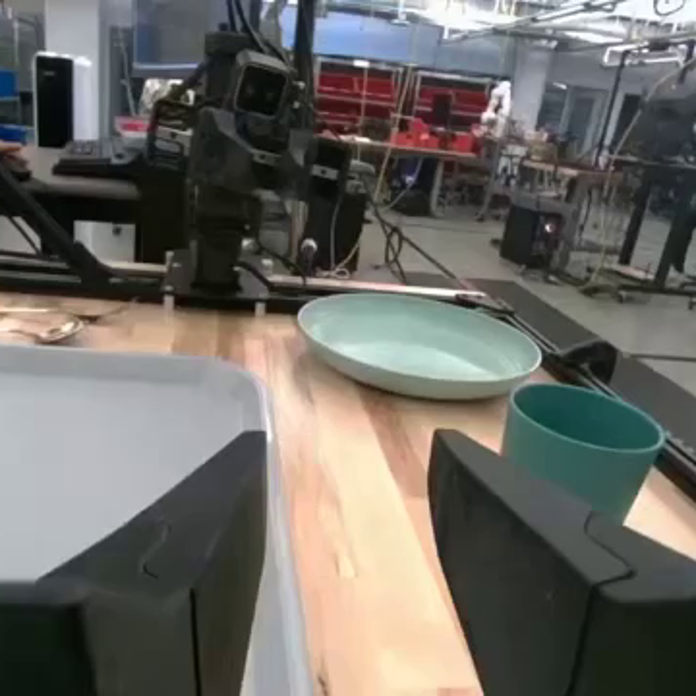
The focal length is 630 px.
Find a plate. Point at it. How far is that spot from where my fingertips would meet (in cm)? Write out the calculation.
Where the fingertips would meet: at (351, 460), depth ≈ 10.9 cm
Plate: at (418, 347), depth ≈ 71.4 cm
Forward = object depth - fingertip depth = 71.4 - 10.9 = 60.5 cm
Right of the fingertips ≈ 13.5 cm
Down from the fingertips ≈ -2.7 cm
Straight-line distance = √(forward² + right² + down²) = √(60.5² + 13.5² + (-2.7)²) = 62.0 cm
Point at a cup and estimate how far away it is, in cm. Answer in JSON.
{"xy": [584, 424], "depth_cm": 37.1}
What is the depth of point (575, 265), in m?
5.010
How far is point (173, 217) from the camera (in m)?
1.121
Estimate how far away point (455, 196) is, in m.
5.169
